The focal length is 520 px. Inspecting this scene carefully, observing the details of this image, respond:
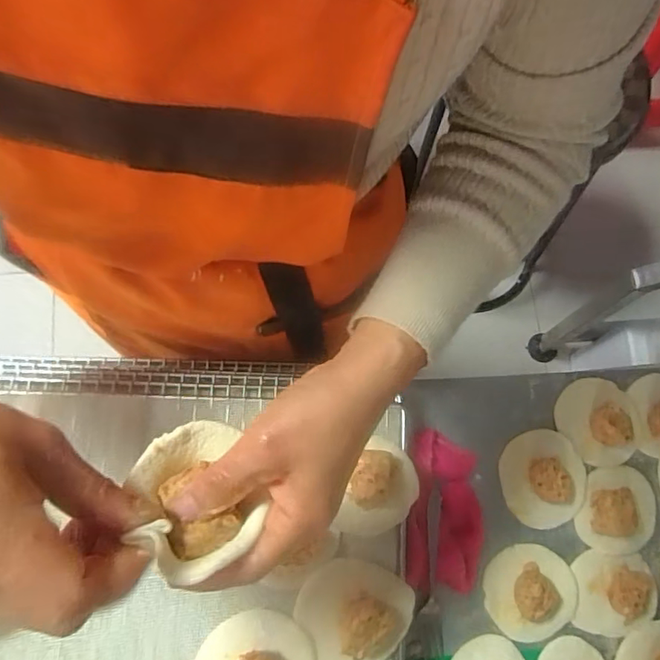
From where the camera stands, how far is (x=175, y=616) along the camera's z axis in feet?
1.378

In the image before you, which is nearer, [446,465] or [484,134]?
[484,134]

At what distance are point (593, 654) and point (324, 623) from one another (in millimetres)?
266

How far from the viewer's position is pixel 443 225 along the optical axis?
11.61 inches

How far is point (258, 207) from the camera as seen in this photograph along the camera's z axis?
11.08 inches

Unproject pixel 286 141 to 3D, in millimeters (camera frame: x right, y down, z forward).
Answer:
(-17, -82, 241)

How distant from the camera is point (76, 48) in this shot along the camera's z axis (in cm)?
19.5

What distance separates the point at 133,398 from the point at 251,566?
0.268m

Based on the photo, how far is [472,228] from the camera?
11.43 inches

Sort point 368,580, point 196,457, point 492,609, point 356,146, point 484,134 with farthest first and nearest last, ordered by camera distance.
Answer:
1. point 492,609
2. point 368,580
3. point 484,134
4. point 196,457
5. point 356,146

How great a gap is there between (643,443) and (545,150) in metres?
0.359

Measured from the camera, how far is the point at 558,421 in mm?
517

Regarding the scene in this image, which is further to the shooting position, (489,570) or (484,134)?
(489,570)

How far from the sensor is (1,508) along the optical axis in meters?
0.195

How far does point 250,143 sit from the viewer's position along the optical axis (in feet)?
0.794

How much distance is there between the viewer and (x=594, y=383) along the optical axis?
515 millimetres

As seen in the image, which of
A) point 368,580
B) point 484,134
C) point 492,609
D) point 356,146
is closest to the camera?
point 356,146

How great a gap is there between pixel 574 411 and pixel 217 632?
391 millimetres

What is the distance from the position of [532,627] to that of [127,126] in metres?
0.500

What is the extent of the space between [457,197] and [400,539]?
28.7cm

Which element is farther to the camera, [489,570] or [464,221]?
[489,570]

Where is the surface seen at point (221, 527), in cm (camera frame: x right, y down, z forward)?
(-5.2, 9.7, 25.8)

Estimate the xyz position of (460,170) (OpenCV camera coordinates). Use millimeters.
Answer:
(79, -94, 309)
